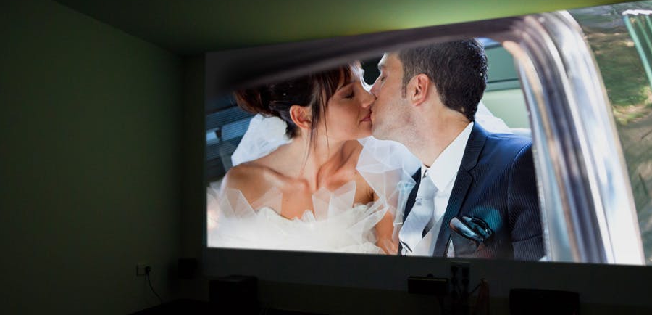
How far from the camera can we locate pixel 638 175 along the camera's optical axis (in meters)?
3.23

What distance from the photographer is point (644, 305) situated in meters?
3.22

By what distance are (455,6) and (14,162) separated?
3343 millimetres

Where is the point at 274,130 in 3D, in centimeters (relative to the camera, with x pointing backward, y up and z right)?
(-455, 26, -47)

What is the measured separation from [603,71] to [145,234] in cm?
416

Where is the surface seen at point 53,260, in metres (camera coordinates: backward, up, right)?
(-3.78, -0.76, -2.00)

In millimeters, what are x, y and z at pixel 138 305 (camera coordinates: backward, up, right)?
(-4516, -1324, -1668)

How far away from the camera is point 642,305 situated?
3220 mm

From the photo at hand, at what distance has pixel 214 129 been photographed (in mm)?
4925

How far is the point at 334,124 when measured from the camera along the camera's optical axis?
4324 millimetres

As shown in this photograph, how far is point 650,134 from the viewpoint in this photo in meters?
3.22

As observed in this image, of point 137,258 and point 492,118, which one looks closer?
point 492,118

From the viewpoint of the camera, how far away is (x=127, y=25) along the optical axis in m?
4.28

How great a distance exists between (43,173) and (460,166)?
3138 millimetres

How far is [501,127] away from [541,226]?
810 mm

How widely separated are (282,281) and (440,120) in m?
2.03

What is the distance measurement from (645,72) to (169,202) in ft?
14.3

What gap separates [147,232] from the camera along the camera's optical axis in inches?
184

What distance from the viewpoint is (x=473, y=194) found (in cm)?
370

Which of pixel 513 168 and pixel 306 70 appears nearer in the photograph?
pixel 513 168

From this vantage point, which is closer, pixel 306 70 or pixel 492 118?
pixel 492 118
